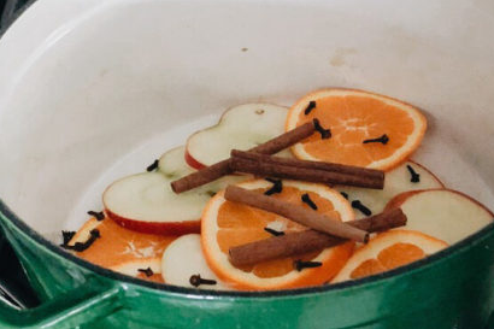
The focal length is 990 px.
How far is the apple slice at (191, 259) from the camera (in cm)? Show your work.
Edges: (164, 282), (223, 283)
Actual size ≈ 3.7 cm
Size in pixels = sqrt((223 - 164)^2 + (283 - 282)^2) = 59 px
Depth = focal length * actual size / size in pixels = 990 * 3.7 / 59 = 62.1 cm
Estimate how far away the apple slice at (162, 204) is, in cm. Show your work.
Edges: (105, 190), (200, 224)
Actual size ≈ 6.6 cm
Size in pixels = sqrt((200 - 105)^2 + (224 - 190)^2) = 101 px
Depth = focal length * actual size / size in pixels = 990 * 6.6 / 101 = 64.7 cm
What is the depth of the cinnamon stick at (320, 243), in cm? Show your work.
Edges: (232, 262), (406, 219)
Actual size ≈ 10.4 cm
Size in pixels = sqrt((406 - 232)^2 + (262 - 219)^2) = 179 px
Depth = focal length * actual size / size in pixels = 990 * 10.4 / 179 = 57.5 cm
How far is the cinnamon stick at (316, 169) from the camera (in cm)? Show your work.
Edges: (230, 161), (383, 183)
Actual size ≈ 10.0 cm
Size in pixels = sqrt((383 - 230)^2 + (183 - 161)^2) = 155 px
Depth = focal length * actual size / size in pixels = 990 * 10.0 / 155 = 63.9 cm
